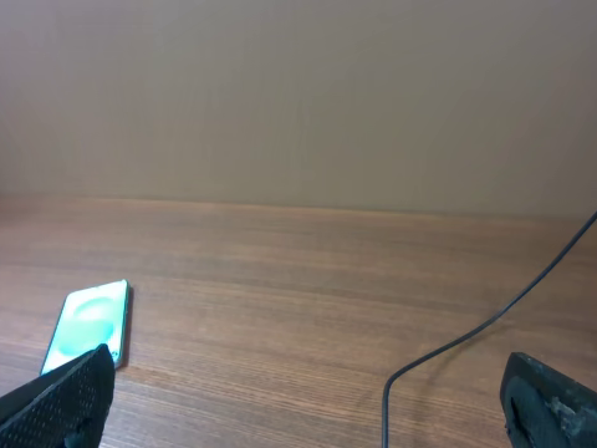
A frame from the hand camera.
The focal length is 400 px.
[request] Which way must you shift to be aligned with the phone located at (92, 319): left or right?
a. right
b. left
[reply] b. left
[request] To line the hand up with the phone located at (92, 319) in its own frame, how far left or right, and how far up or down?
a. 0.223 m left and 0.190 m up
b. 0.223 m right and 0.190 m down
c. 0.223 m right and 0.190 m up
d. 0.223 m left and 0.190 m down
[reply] d. 0.223 m left and 0.190 m down
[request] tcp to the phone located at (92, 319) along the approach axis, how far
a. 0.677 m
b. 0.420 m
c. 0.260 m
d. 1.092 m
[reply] c. 0.260 m
